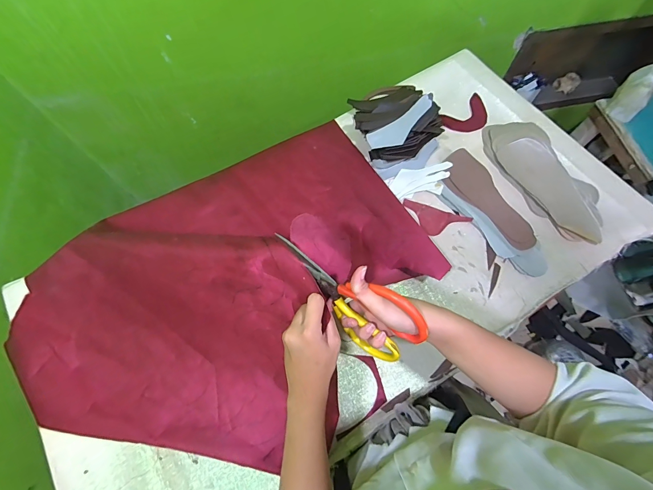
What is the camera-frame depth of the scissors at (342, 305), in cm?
39.6
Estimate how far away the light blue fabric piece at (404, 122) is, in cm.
67.7
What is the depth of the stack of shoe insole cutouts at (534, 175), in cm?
71.1
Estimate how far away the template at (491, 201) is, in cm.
70.2
